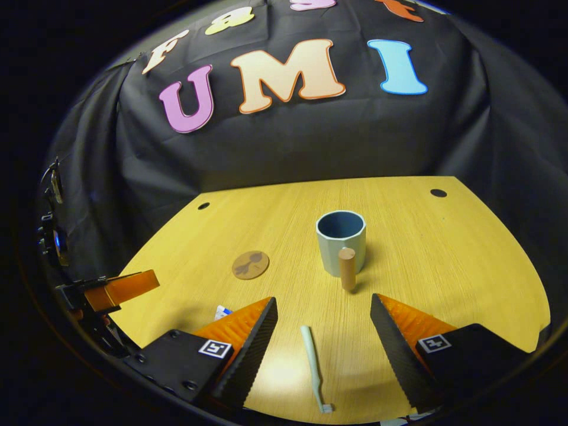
How far is the grey-green cup at (341,242) away from the round coaster at (250,264)? Answer in a sentence. -> The direct distance between the grey-green cup at (341,242) and the round coaster at (250,264) works out to 218 millimeters.
How far is it from point (321,157) over to point (253,227)? Answer in a sentence. -> The vector from point (321,157) to point (253,227) has a length of 375 millimeters.
the depth at the round coaster at (250,264)? Answer in a sentence. -> The camera is separated from the round coaster at (250,264) by 391 millimeters.
So how much further back is point (321,157) than the grey-green cup at (341,242), then? Answer in a sentence. -> The distance from the camera to point (321,157) minus the distance to the grey-green cup at (341,242) comes out to 398 millimeters.
